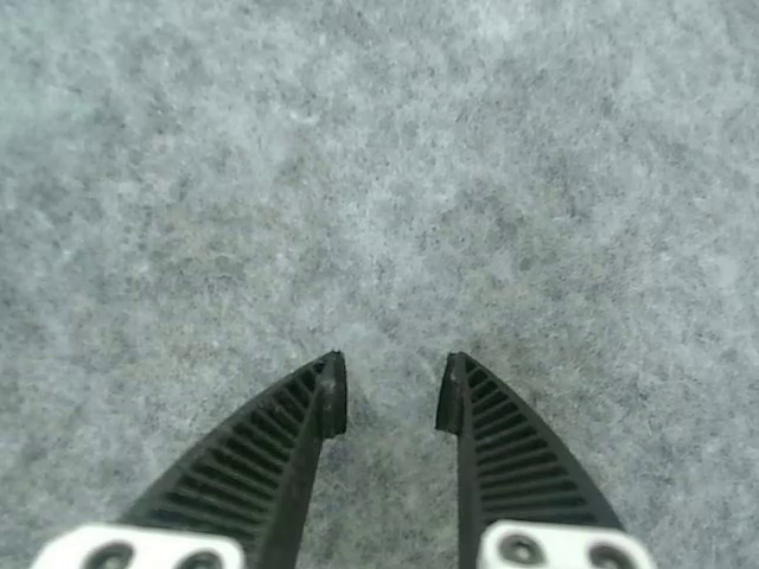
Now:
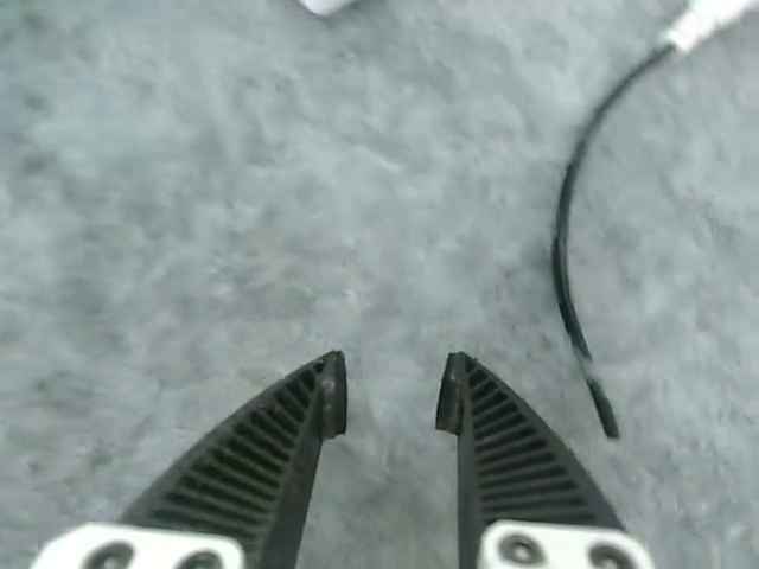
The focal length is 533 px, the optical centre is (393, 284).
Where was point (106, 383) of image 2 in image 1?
[30, 375]
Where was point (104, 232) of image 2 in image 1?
[8, 221]
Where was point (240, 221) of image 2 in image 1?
[151, 194]
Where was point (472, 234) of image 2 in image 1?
[405, 183]
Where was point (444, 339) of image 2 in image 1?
[387, 294]
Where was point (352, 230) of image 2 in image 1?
[275, 191]
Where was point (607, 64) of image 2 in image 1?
out of view
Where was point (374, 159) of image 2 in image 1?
[289, 115]
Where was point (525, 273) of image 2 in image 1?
[467, 217]
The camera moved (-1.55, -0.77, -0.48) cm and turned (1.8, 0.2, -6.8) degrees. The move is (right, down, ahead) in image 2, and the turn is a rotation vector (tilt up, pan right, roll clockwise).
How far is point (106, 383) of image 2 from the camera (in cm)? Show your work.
Match in image 1: (30, 375)
Lens distortion: small
With the camera's turn undone = (30, 375) rotated by (-1.8, -0.2, 6.8) degrees = (16, 348)
Parallax in x = 16 - 106 = -90 px
Pixels from centre = 16 - 393 = -377 px
Depth = (focal length × move right - pixels from centre × move ahead) / parallax = (533 × (-1.55) - (-377) × (-0.48)) / (-90) = (-826.15 - 180.96) / (-90) = -1007.11 / (-90) = 11.2 cm
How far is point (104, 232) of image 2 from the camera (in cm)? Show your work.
Match in image 1: (8, 221)
Lens distortion: small
With the camera's turn undone = (8, 221) rotated by (-1.8, -0.2, 6.8) degrees = (16, 193)
Parallax in x = 16 - 104 = -88 px
Pixels from centre = 16 - 393 = -377 px
Depth = (focal length × move right - pixels from centre × move ahead) / parallax = (533 × (-1.55) - (-377) × (-0.48)) / (-88) = (-826.15 - 180.96) / (-88) = -1007.11 / (-88) = 11.4 cm
